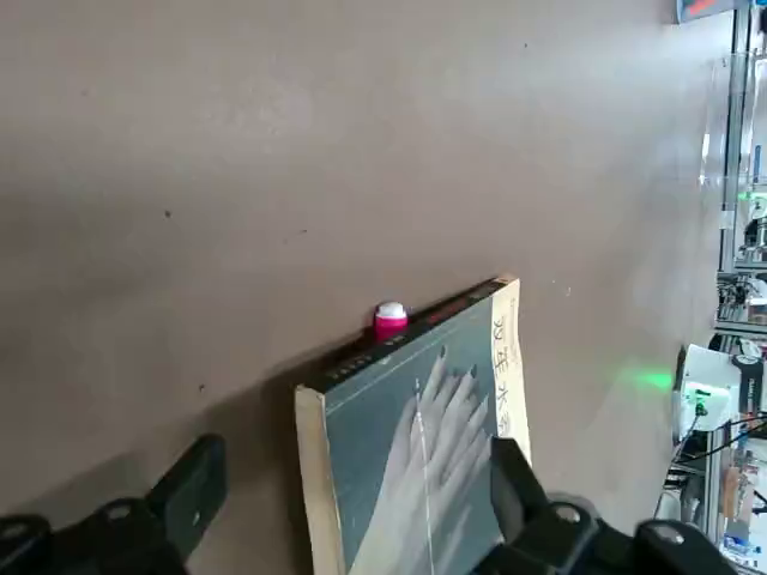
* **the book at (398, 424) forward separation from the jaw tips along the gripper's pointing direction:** 4.4 centimeters.
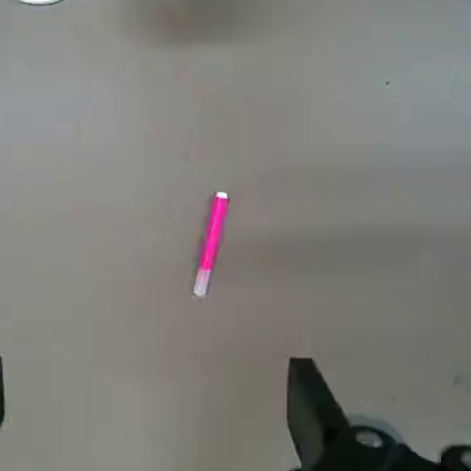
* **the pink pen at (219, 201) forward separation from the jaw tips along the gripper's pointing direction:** 43.5 centimeters.
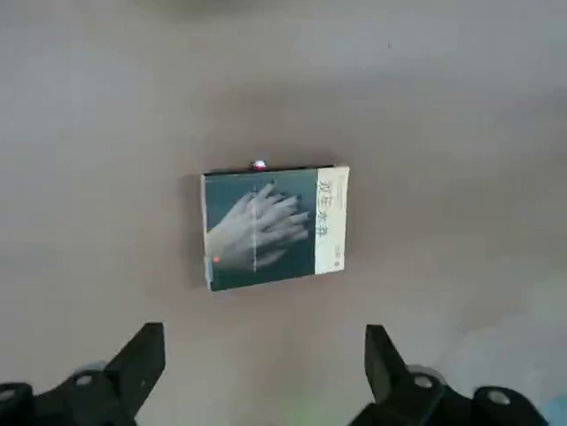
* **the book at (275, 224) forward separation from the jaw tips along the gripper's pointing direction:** 32.6 centimeters.
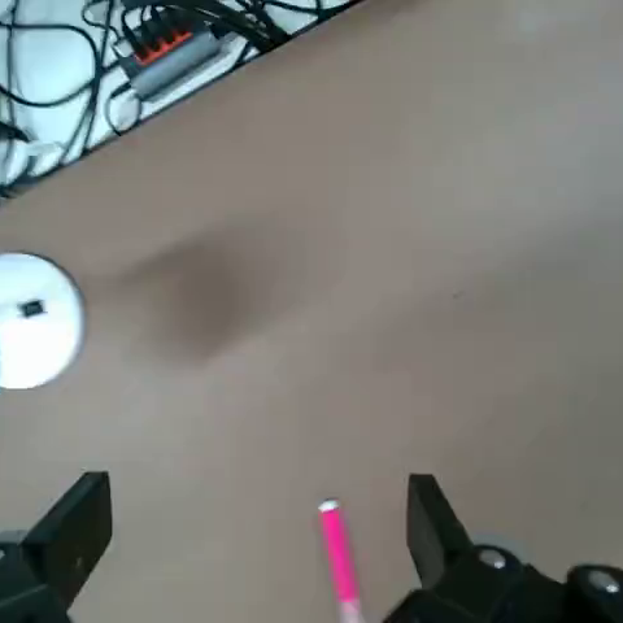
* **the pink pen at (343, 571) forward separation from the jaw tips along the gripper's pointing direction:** 31.2 centimeters.
